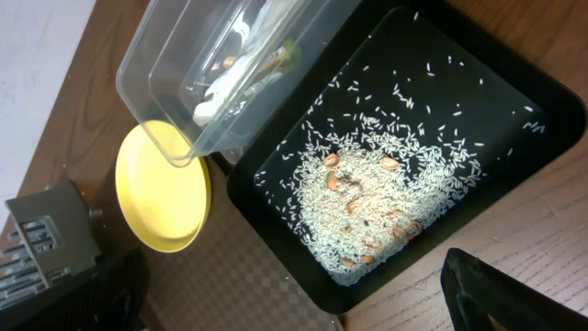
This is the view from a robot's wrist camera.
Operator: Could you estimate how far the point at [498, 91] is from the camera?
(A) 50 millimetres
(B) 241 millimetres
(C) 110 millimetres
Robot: (B)
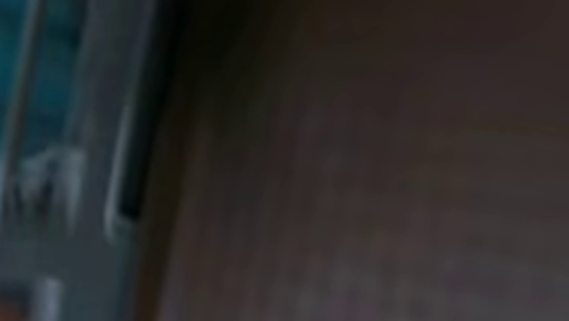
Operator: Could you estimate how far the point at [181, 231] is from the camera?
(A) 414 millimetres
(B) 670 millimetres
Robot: (A)
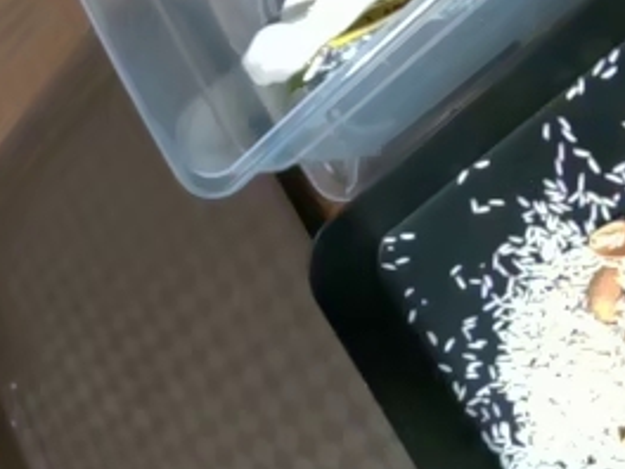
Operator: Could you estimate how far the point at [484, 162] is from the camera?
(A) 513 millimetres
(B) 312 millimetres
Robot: (B)
